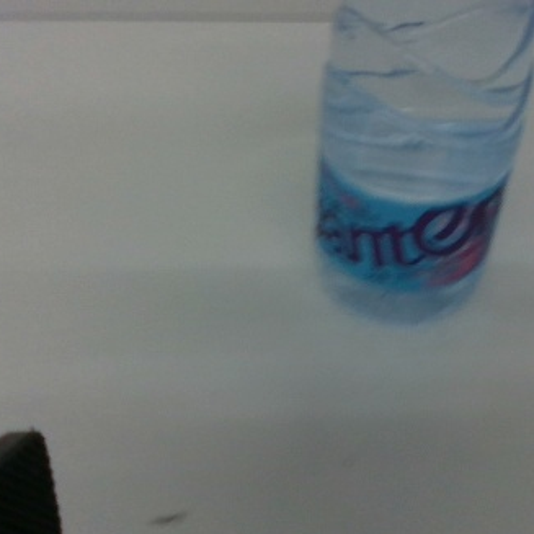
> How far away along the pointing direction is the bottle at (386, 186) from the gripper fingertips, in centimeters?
12.3 centimeters
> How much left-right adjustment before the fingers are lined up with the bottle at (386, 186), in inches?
right: 0.6 inches
